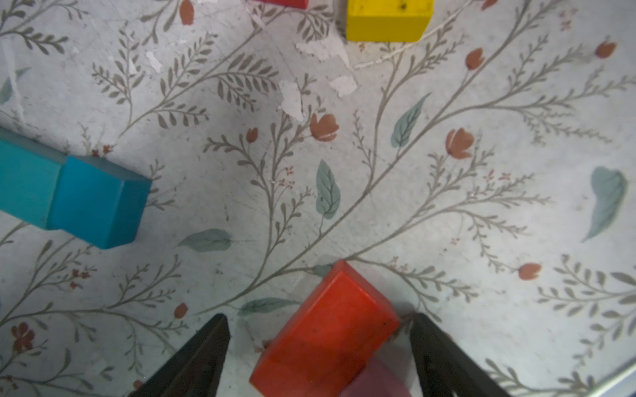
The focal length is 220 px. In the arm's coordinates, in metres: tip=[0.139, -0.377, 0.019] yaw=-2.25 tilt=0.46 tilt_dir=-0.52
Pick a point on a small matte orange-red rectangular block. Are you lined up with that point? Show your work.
Small matte orange-red rectangular block: at (326, 330)
Going straight down, the gripper lands at: (317, 323)
Error right in the image: about 0.004 m
Error up in the image: about 0.002 m
Image right, in the arm's axes = (cos(yaw), sin(yaw)) = (cos(-2.25), sin(-2.25)) = (-0.628, -0.778)
Image up, in the arm's axes = (-sin(yaw), cos(yaw)) = (0.778, -0.628)
Move = error right * image right + error up * image up = 0.004 * (-0.628, -0.778) + 0.002 * (0.778, -0.628) = (-0.001, -0.004) m
Goal = tip + move = (0.139, -0.377) + (-0.001, -0.004) = (0.138, -0.381) m
Length of the move = sqrt((-0.001)^2 + (-0.004)^2) = 0.004 m
Lined up (within 0.02 m)? 0.004 < 0.02, so yes
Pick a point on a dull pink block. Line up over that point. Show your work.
Dull pink block: at (375, 382)
Going straight down, the gripper lands at: (317, 323)
Error right in the image: about 0.023 m
Error up in the image: about -0.017 m
Image right, in the arm's axes = (cos(yaw), sin(yaw)) = (cos(-2.25), sin(-2.25)) = (-0.628, -0.778)
Image up, in the arm's axes = (-sin(yaw), cos(yaw)) = (0.778, -0.628)
Move = error right * image right + error up * image up = 0.023 * (-0.628, -0.778) + (-0.017) * (0.778, -0.628) = (-0.028, -0.007) m
Goal = tip + move = (0.139, -0.377) + (-0.028, -0.007) = (0.111, -0.384) m
Length of the move = sqrt((-0.028)^2 + (-0.007)^2) = 0.029 m
Lined up before the move (within 0.02 m)? 0.029 >= 0.02, so no
